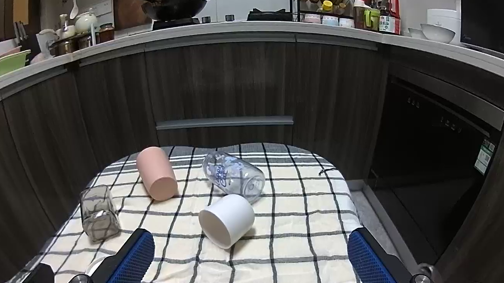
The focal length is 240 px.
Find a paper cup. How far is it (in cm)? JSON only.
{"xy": [224, 220], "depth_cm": 31.3}
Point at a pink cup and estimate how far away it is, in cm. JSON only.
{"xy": [154, 167], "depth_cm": 43.8}
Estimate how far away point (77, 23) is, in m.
0.98
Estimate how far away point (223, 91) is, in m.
0.91
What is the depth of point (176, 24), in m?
0.94
